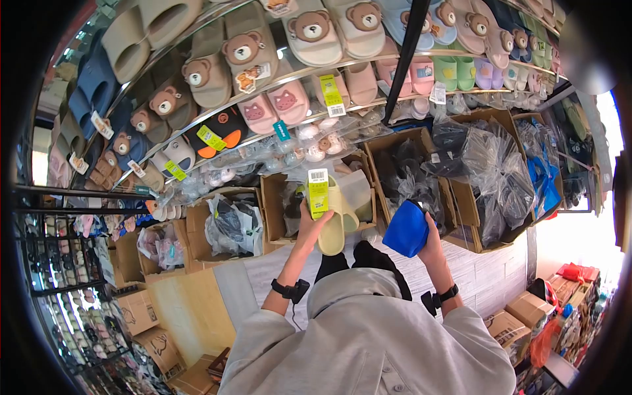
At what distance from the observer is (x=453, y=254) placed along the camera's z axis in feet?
4.667

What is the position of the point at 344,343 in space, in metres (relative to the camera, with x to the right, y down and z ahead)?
(0.038, 0.218, 0.256)

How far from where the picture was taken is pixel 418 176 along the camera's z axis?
1007 millimetres

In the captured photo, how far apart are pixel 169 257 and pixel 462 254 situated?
232.7 cm

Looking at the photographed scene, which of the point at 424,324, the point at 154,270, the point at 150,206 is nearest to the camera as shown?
the point at 424,324

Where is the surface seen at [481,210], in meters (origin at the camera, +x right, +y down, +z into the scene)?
(0.683, 0.033, 0.655)

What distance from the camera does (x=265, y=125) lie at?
0.649 metres

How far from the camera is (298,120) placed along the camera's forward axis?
65.7cm

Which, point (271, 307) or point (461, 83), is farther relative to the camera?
point (461, 83)

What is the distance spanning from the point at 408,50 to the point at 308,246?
21.53 inches

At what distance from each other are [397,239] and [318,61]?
0.483 m

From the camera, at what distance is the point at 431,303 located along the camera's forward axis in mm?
415

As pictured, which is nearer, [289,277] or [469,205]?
[289,277]

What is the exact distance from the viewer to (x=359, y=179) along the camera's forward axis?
89.6 centimetres

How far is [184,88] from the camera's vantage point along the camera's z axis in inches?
14.86

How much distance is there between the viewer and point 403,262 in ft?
5.225

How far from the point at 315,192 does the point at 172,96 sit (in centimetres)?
47.7

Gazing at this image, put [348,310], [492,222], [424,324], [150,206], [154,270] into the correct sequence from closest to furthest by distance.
[424,324] < [348,310] < [492,222] < [150,206] < [154,270]

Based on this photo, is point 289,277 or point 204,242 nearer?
point 289,277

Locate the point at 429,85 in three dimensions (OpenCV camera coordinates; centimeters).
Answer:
(40.3, -43.3, 57.2)

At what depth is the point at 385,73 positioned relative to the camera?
0.545 metres

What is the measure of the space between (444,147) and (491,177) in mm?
238

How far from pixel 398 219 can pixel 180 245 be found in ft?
4.198
